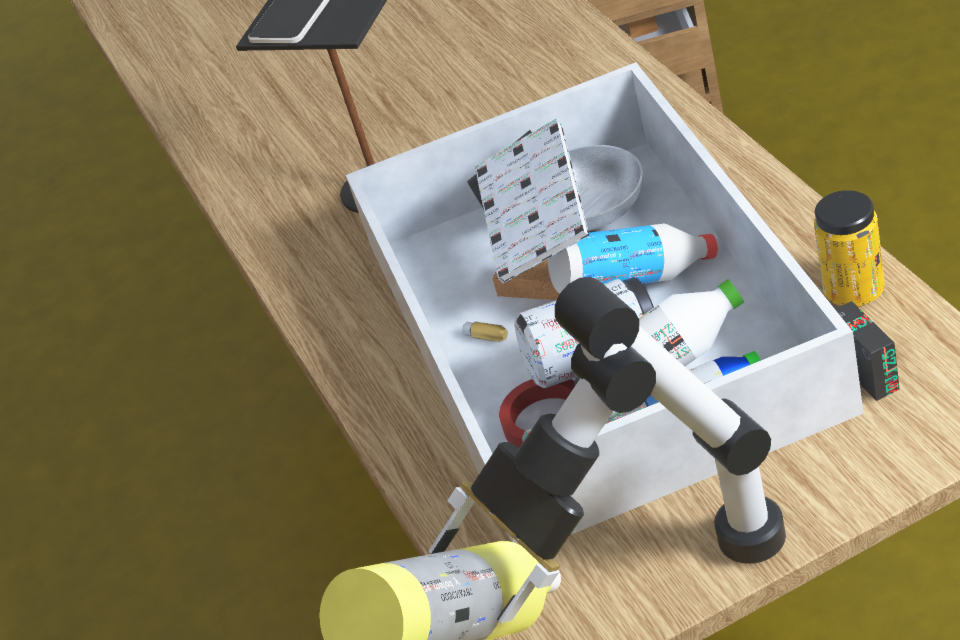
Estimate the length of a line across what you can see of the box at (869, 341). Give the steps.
Real size ≈ 9.9 cm
Opposite edges: (858, 307), (887, 395)
Size in pixels = √((887 − 858)² + (395 − 307)²) = 93 px
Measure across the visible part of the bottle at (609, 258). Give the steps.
Real size ≈ 20.9 cm
Opposite edges: (548, 266), (717, 245)
Size in pixels = √((717 − 548)² + (266 − 245)²) = 170 px
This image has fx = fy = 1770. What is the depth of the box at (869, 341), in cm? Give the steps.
Depth = focal length × real size / size in pixels = 1770 × 9.9 / 93 = 188.4 cm
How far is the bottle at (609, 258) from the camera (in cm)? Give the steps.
Depth = focal length × real size / size in pixels = 1770 × 20.9 / 170 = 217.6 cm
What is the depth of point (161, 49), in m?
2.835
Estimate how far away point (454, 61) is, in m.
2.606
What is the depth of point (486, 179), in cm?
214.5
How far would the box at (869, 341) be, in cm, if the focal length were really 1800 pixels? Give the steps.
Depth = focal length × real size / size in pixels = 1800 × 9.9 / 93 = 191.6 cm
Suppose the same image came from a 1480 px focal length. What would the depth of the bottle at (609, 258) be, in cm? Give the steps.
Depth = focal length × real size / size in pixels = 1480 × 20.9 / 170 = 182.0 cm
